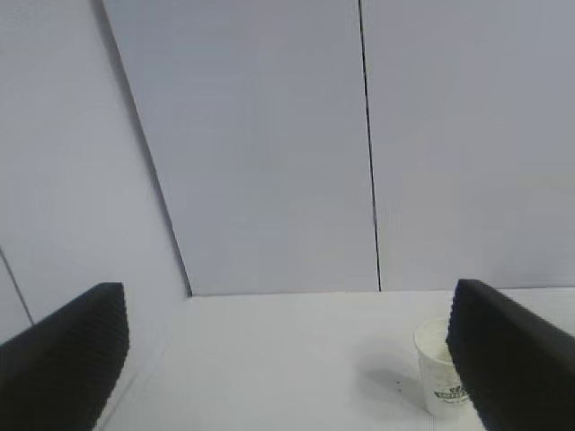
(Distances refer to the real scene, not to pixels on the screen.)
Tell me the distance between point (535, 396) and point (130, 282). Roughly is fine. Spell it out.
seventy-six centimetres
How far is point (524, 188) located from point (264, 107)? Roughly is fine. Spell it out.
forty-five centimetres
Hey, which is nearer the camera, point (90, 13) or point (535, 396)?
point (535, 396)
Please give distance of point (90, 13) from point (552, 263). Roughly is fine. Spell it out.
eighty-six centimetres
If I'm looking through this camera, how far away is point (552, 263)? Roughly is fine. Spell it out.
eighty-three centimetres
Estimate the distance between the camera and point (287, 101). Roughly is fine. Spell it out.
seventy-five centimetres
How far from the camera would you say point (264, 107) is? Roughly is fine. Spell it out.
seventy-six centimetres
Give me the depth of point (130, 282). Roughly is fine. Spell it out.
seventy-seven centimetres
